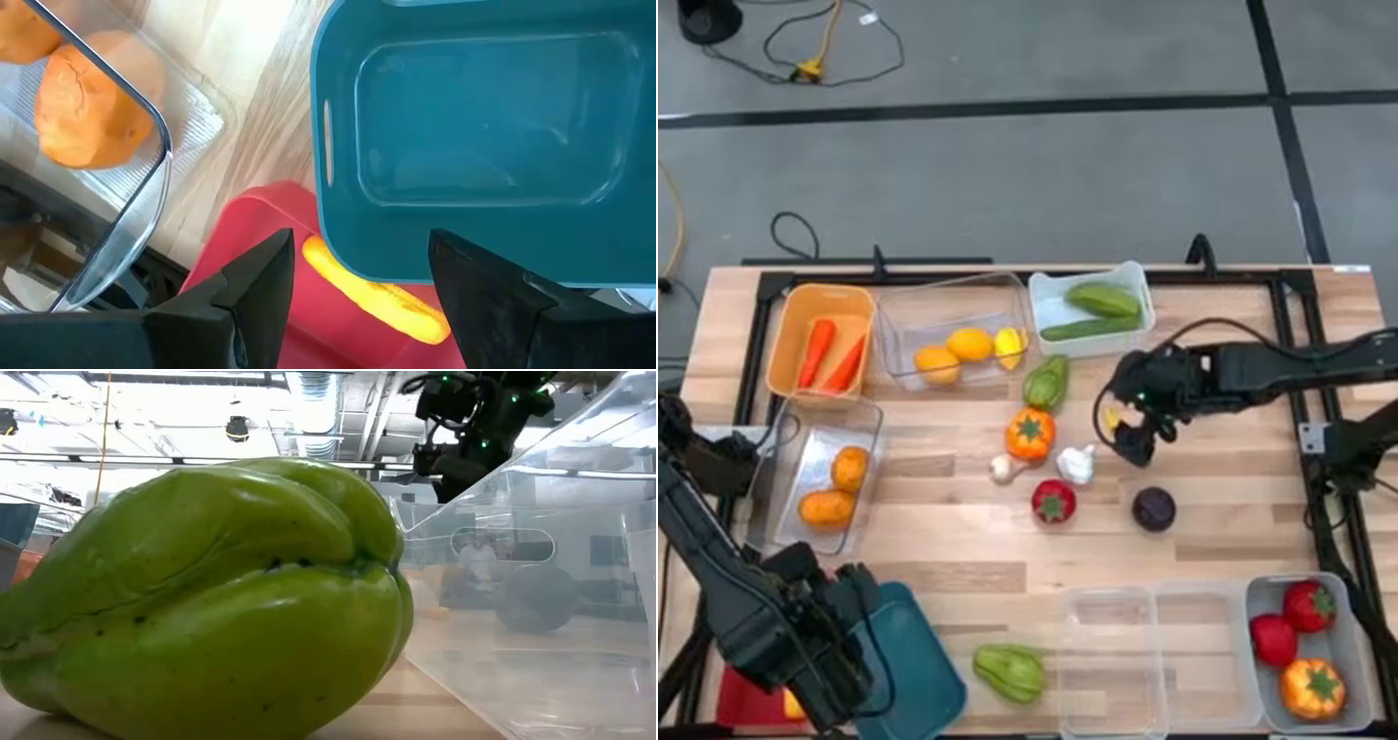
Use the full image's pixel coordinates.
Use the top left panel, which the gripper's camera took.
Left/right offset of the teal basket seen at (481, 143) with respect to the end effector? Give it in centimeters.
9.5 cm right

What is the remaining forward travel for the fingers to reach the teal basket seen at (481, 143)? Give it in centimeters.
13.2 cm

